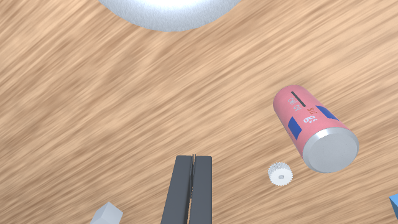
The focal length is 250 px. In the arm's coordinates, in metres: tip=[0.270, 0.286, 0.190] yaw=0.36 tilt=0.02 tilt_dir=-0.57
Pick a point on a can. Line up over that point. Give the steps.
Can: at (315, 131)
Going straight down, the gripper lands at: (201, 78)
Error right in the image ≈ 0.113 m
Error up in the image ≈ -0.013 m
Image right, in the arm's axes = (cos(yaw), sin(yaw)) = (cos(0.36), sin(0.36)) = (0.936, 0.352)
Image up, in the arm's axes = (-sin(yaw), cos(yaw)) = (-0.352, 0.936)
Move = error right * image right + error up * image up = 0.113 * (0.936, 0.352) + (-0.013) * (-0.352, 0.936) = (0.110, 0.028) m
Goal = tip + move = (0.270, 0.286) + (0.110, 0.028) = (0.380, 0.314) m
Distance to move = sqrt(0.110^2 + 0.028^2) = 0.114 m
Lined up to begin with (within 0.02 m)? 0.114 >= 0.02, so no
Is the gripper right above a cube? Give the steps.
Cube: at (107, 214)
Going straight down, the gripper lands at: (201, 78)
Error right in the image ≈ -0.165 m
Error up in the image ≈ -0.239 m
Image right, in the arm's axes = (cos(yaw), sin(yaw)) = (cos(0.36), sin(0.36)) = (0.936, 0.352)
Image up, in the arm's axes = (-sin(yaw), cos(yaw)) = (-0.352, 0.936)
Move = error right * image right + error up * image up = -0.165 * (0.936, 0.352) + (-0.239) * (-0.352, 0.936) = (-0.070, -0.282) m
Goal = tip + move = (0.270, 0.286) + (-0.070, -0.282) = (0.200, 0.004) m
Distance to move = sqrt((-0.070)^2 + (-0.282)^2) = 0.291 m
Lined up (within 0.02 m)? 0.291 >= 0.02, so no
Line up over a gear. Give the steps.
Gear: at (280, 173)
Going straight down, the gripper lands at: (201, 78)
Error right in the image ≈ 0.126 m
Error up in the image ≈ -0.151 m
Image right, in the arm's axes = (cos(yaw), sin(yaw)) = (cos(0.36), sin(0.36)) = (0.936, 0.352)
Image up, in the arm's axes = (-sin(yaw), cos(yaw)) = (-0.352, 0.936)
Move = error right * image right + error up * image up = 0.126 * (0.936, 0.352) + (-0.151) * (-0.352, 0.936) = (0.171, -0.097) m
Goal = tip + move = (0.270, 0.286) + (0.171, -0.097) = (0.441, 0.189) m
Distance to move = sqrt(0.171^2 + (-0.097)^2) = 0.197 m
Lined up to begin with (within 0.02 m)? 0.197 >= 0.02, so no
